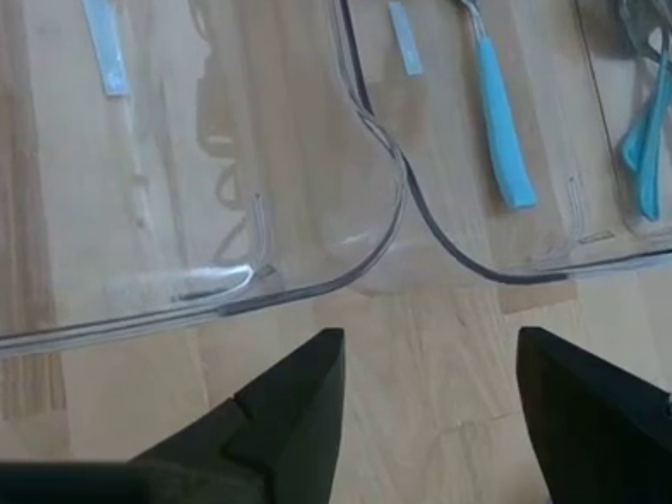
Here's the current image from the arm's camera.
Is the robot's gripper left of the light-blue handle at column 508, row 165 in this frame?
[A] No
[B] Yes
B
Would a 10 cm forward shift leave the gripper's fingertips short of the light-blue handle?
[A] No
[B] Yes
B
